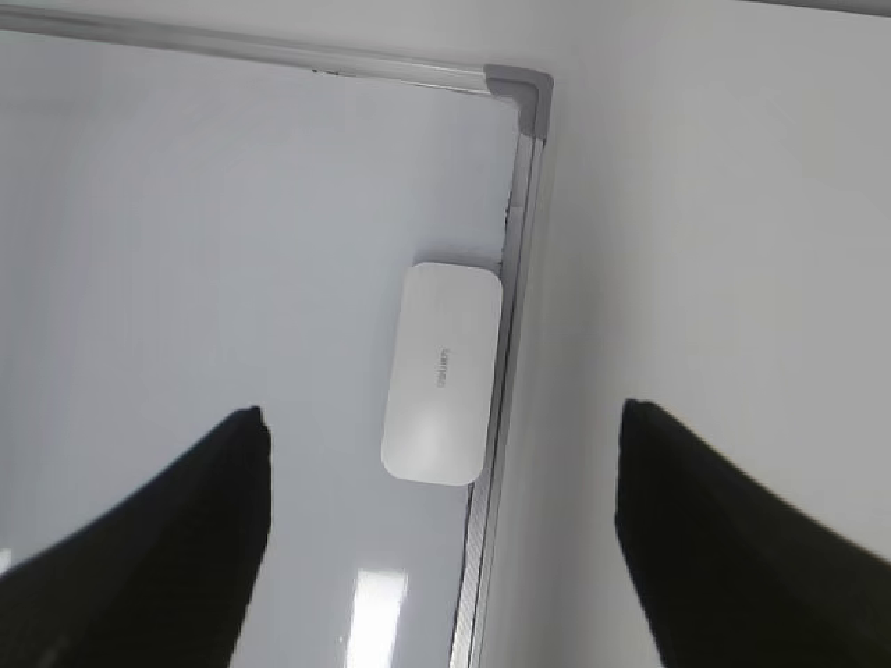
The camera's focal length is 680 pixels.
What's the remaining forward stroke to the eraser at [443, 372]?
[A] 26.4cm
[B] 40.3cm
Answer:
A
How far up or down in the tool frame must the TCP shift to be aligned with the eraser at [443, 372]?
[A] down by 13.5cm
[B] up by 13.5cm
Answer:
A
